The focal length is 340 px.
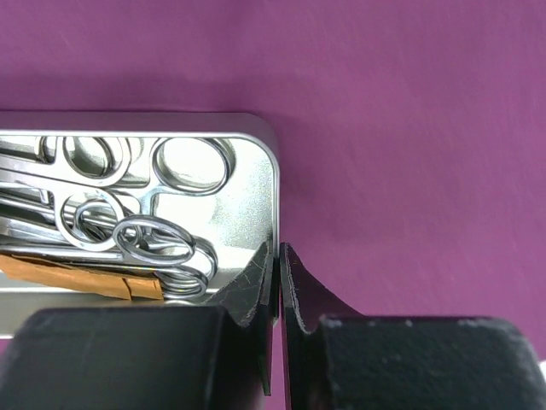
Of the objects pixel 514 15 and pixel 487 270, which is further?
pixel 487 270

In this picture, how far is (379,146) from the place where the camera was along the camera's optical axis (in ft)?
0.46

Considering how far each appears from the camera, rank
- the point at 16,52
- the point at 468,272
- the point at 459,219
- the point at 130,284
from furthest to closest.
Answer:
the point at 468,272, the point at 459,219, the point at 130,284, the point at 16,52

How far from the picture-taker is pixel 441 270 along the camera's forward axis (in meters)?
0.18

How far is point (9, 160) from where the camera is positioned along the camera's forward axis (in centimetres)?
12.4

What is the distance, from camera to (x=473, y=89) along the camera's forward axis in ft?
0.42

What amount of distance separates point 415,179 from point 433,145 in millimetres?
17

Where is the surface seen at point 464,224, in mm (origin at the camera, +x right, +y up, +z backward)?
(92, -7, -165)

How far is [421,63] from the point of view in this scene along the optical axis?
0.12 metres

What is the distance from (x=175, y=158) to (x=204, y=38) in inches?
1.71

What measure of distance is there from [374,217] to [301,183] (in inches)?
1.60

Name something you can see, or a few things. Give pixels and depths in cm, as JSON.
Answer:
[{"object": "scissors", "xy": [148, 203], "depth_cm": 13.3}]

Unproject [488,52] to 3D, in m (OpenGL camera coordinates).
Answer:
(0.077, 0.058, -0.123)

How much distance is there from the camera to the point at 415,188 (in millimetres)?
153

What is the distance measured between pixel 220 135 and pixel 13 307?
132 millimetres

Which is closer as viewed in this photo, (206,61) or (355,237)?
(206,61)

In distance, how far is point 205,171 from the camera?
0.423ft

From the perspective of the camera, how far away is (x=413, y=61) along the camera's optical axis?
12.3cm
